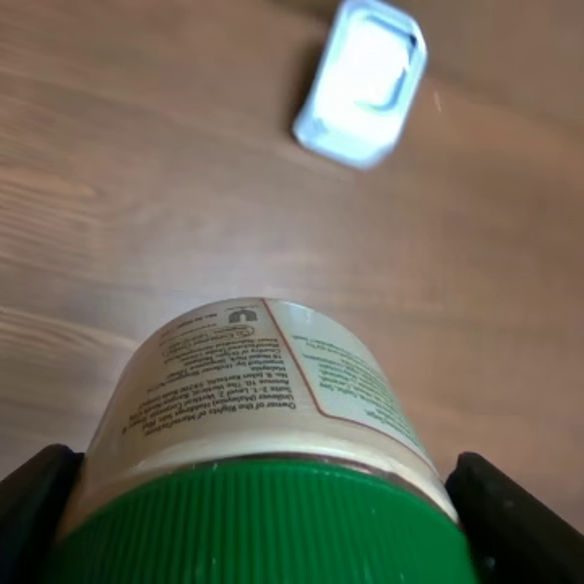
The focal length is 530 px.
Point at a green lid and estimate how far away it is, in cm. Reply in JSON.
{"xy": [268, 521], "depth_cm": 6.3}
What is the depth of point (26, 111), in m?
0.47
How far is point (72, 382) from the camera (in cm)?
45.1
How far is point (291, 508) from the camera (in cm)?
6.4
